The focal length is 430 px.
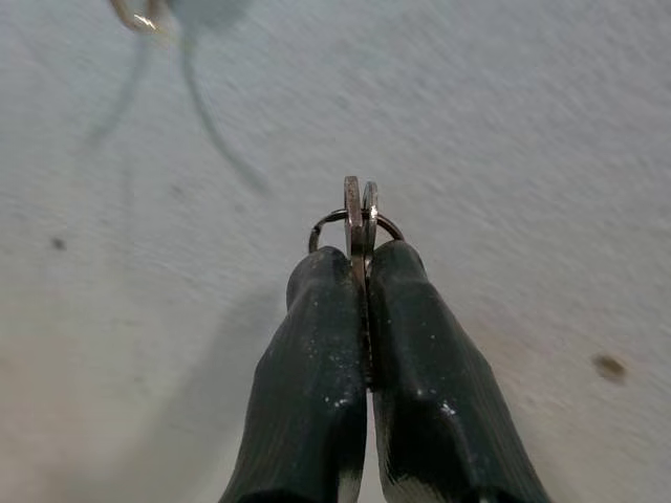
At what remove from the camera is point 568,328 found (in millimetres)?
124

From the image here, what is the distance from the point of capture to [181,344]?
0.195 meters

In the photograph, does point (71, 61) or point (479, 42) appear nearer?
point (479, 42)

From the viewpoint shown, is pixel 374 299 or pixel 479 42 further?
pixel 479 42

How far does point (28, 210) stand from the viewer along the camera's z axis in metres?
0.211

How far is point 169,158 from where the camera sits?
0.164 m

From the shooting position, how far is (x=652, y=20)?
0.313 feet

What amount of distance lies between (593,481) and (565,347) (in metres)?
0.048

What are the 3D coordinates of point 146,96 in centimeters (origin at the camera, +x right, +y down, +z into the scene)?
(-7.1, -5.6, 15.7)

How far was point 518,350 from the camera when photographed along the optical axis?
0.432 feet

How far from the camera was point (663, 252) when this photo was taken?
109mm

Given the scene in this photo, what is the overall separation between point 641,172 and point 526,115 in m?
0.031

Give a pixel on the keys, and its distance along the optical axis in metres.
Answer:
(356, 215), 0.111 metres

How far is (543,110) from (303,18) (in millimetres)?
72

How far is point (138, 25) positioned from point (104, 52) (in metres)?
0.023

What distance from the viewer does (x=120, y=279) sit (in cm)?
20.3

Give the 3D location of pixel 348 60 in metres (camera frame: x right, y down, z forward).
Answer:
(0.004, -0.056, 0.125)

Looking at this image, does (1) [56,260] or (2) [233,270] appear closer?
(2) [233,270]
